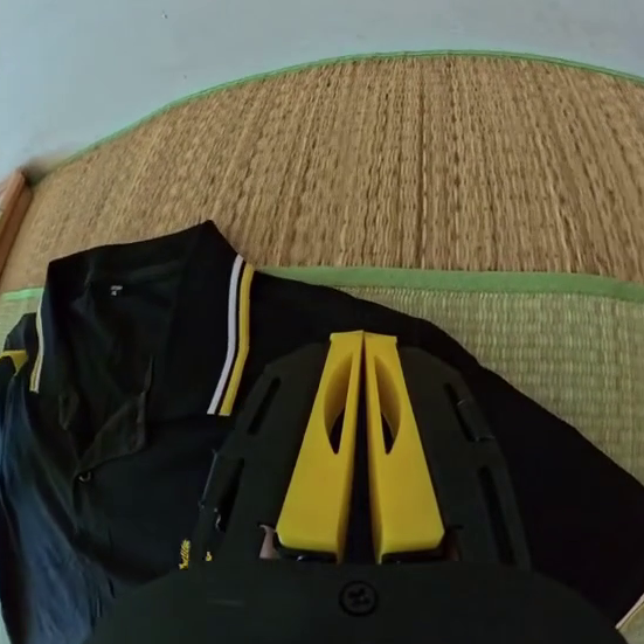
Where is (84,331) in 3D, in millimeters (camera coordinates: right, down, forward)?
(-223, 5, 264)

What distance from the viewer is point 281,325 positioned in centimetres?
20.2

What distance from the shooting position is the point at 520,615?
3.3cm

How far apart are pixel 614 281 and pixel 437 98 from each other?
0.21 m

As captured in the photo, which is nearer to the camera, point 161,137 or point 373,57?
point 373,57

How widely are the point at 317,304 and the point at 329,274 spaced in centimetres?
2.4

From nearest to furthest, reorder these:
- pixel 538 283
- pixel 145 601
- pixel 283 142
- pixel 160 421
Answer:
pixel 145 601
pixel 538 283
pixel 160 421
pixel 283 142

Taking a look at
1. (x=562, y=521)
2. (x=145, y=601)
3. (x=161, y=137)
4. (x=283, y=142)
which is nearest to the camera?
(x=145, y=601)

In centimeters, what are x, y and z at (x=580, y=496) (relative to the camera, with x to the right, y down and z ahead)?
(12.7, 8.6, 11.5)

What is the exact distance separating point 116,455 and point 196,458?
3.38 inches

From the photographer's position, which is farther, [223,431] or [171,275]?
[171,275]

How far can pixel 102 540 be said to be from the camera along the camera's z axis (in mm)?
199

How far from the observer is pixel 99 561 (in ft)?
0.64

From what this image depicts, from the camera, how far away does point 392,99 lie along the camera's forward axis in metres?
0.25

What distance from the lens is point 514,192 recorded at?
7.48 inches

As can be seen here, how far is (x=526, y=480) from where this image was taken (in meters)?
0.13

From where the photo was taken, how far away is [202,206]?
0.906 ft

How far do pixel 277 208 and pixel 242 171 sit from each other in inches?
2.61

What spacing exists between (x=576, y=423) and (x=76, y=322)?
0.40 metres

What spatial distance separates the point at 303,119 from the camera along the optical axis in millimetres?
274

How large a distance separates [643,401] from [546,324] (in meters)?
0.08

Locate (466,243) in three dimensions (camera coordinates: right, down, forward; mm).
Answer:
(90, -51, 190)

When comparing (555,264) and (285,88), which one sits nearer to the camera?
(555,264)
